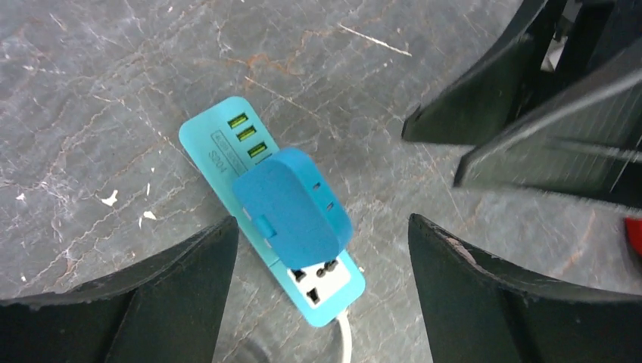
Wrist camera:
Q: Along the tool's pointing axis, how far past the tip is the teal power strip in cm?
A: 6.8
Q: Looking at the gripper, is the blue folding adapter at (266, 181) off to its left or its right?
A: left
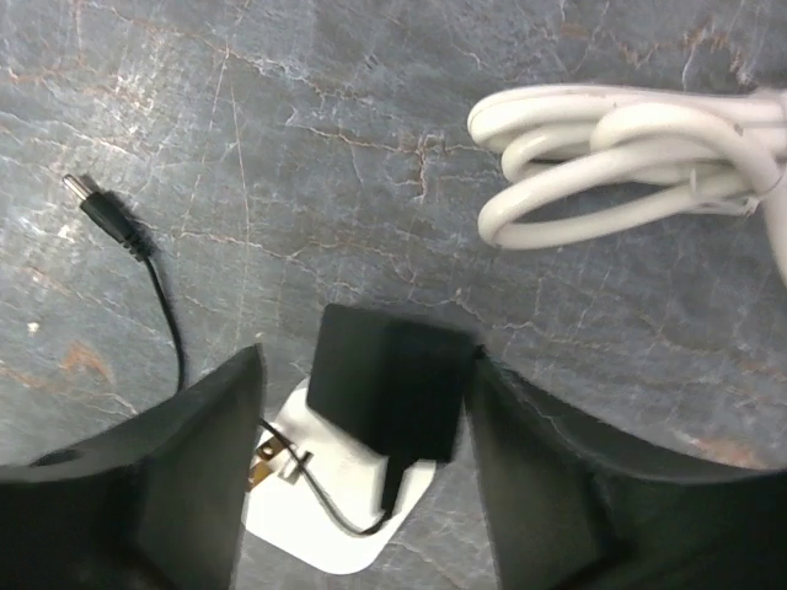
Q: Along the tool's pointing axis, how far past the tip is the black plug at (102, 208) in cm?
A: 5.4
Q: Looking at the gripper, is the black plug at (102, 208) off to its left or its right?
A: left
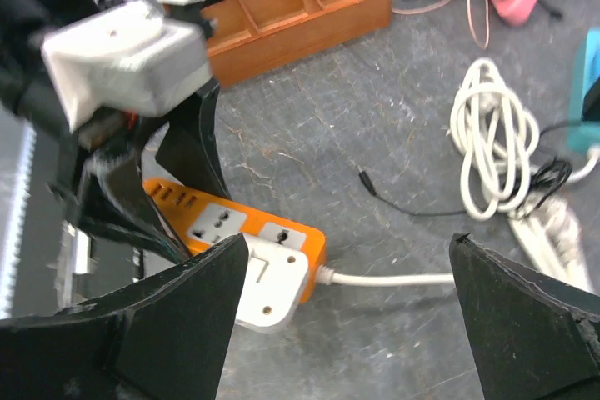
Q: Along the tool's pointing axis, how far past the tip is the smooth orange plastic power strip in cm?
A: 9.4
Q: Looking at the gripper, is the smooth orange plastic power strip off to its left or its right?
A: left
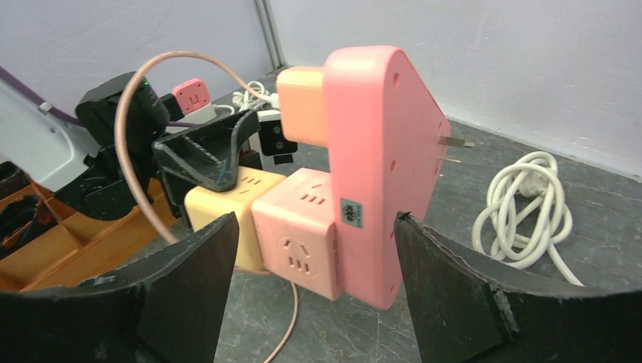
Q: Along the tool's pointing axis, how far past the tip is the pink adapter at (293, 211) in cm?
A: 2.7
Q: Looking at the gripper, is the small label at (350, 207) off to its left or its right?
A: right
